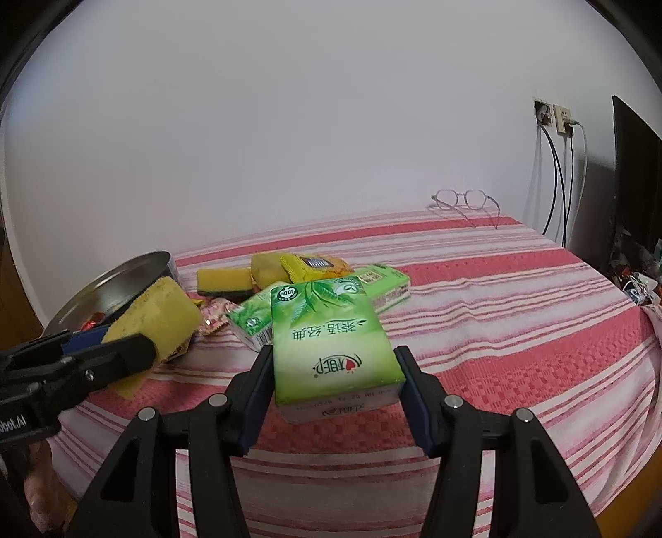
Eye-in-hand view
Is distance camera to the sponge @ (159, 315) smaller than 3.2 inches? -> no
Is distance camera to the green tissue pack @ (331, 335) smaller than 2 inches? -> no
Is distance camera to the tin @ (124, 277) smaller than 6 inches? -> no
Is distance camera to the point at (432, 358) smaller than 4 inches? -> no
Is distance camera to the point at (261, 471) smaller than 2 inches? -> no
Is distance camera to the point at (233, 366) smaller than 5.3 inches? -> no
